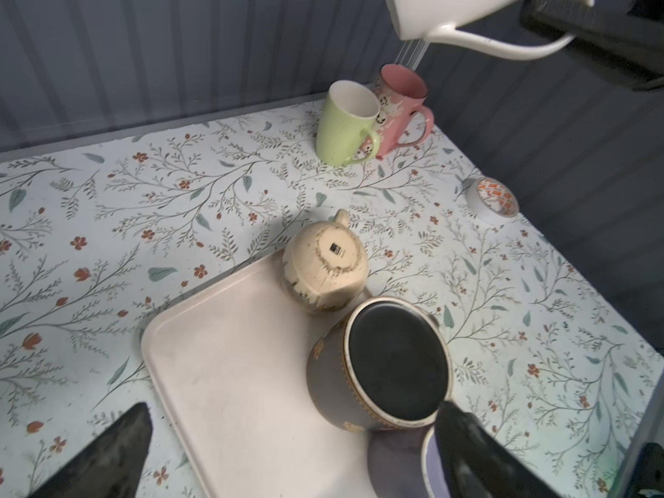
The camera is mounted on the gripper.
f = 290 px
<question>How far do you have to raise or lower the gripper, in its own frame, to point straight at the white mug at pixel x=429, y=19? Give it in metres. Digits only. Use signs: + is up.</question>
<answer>0.128</answer>
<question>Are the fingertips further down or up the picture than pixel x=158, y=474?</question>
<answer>Up.</answer>
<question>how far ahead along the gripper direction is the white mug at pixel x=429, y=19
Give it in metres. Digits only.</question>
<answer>0.150</answer>
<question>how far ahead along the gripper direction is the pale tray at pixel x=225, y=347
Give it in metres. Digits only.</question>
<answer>0.180</answer>
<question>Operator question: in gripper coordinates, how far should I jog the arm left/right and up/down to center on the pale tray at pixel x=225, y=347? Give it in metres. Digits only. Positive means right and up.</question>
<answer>-0.074, -0.145</answer>
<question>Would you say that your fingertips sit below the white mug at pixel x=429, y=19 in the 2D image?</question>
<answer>Yep.</answer>
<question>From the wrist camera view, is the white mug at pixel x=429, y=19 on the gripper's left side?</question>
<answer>Nope.</answer>
